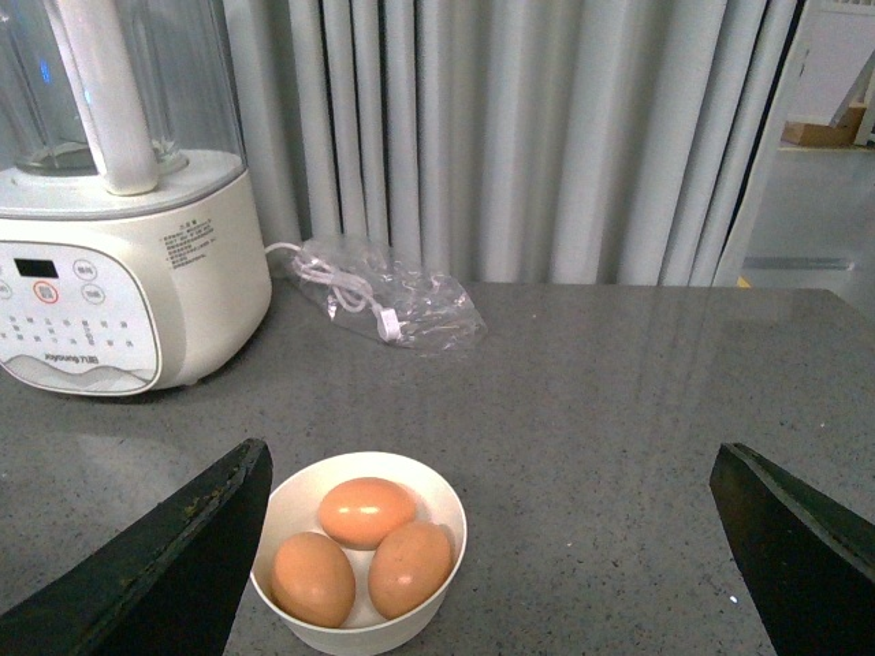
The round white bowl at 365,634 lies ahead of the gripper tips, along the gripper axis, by 7 cm.
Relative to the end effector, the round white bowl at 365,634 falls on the left.
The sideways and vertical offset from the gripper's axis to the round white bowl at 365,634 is 4 cm left and 18 cm down.
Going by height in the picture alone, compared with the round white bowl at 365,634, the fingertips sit higher.
